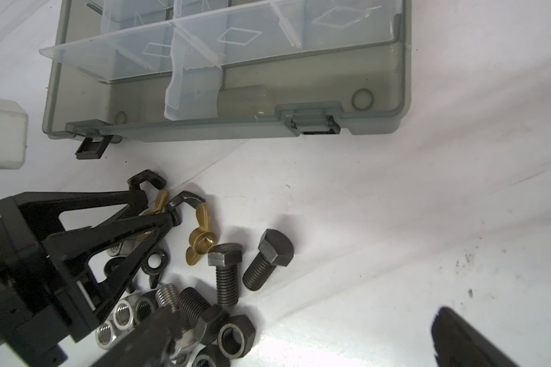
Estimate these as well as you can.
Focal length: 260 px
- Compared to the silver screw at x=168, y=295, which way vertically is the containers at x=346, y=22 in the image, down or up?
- up
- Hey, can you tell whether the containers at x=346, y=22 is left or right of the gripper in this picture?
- right
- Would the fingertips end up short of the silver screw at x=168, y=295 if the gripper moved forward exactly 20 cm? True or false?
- false
